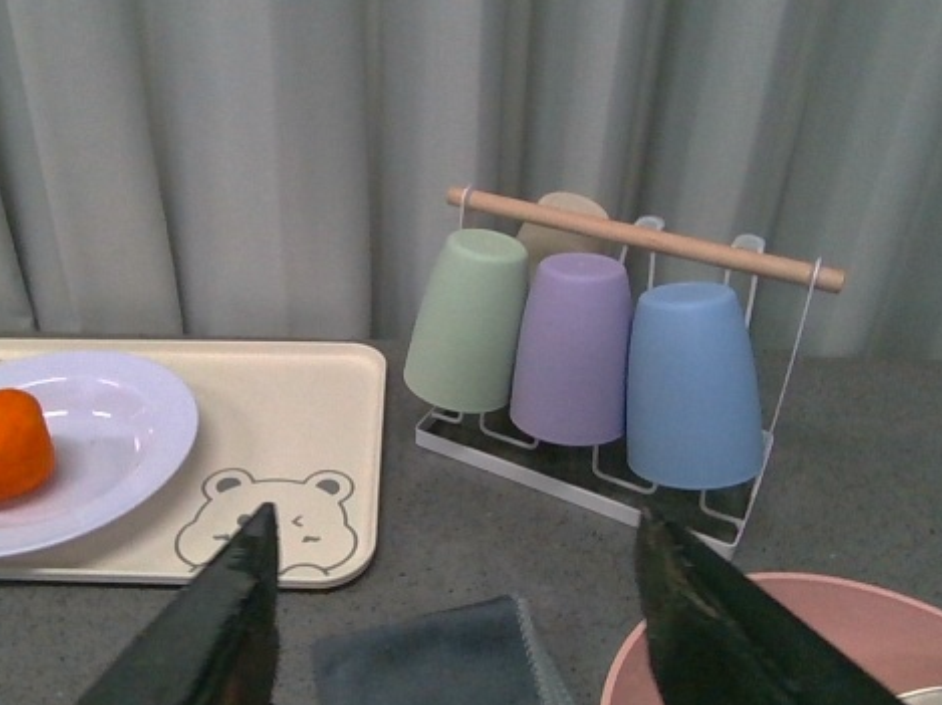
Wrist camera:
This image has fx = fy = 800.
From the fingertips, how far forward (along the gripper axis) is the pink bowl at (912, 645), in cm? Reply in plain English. The along-axis distance from the fingertips to the pink bowl at (912, 645) works out to 15.3 cm.
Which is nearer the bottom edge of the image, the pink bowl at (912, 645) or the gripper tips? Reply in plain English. The pink bowl at (912, 645) is nearer the bottom of the image than the gripper tips.
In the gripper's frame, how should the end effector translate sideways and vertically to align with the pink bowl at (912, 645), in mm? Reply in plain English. To line the gripper up with the pink bowl at (912, 645) in its own frame, it should move 220 mm right and 211 mm down.
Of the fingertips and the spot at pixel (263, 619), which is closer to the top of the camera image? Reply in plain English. The fingertips are nearer the top of the camera image than the spot at pixel (263, 619).
